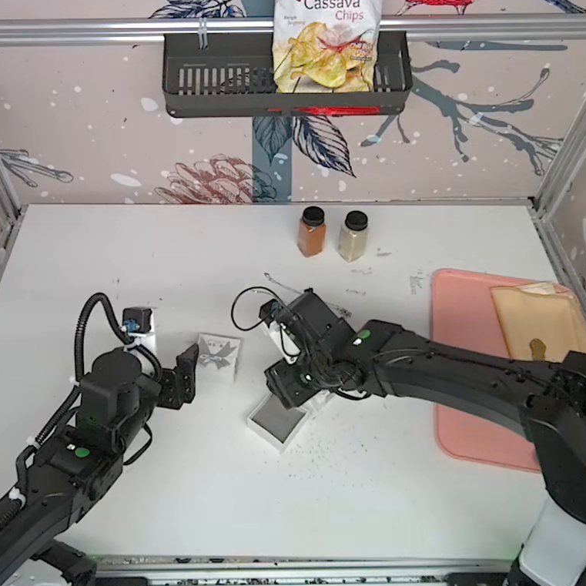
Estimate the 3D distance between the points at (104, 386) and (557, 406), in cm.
45.3
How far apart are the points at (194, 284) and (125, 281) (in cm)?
13.6
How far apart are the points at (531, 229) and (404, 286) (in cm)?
34.1
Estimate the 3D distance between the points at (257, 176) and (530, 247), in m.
0.590
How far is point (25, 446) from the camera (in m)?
0.633
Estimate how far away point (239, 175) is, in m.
1.222
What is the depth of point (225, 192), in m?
1.253
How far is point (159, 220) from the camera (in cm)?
125.0
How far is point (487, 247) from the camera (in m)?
1.156
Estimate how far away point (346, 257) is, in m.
1.126
